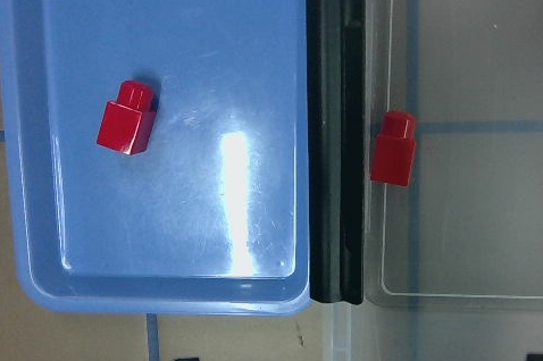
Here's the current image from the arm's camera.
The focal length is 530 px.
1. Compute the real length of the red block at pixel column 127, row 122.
~58 mm.
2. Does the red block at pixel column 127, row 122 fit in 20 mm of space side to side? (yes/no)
No.
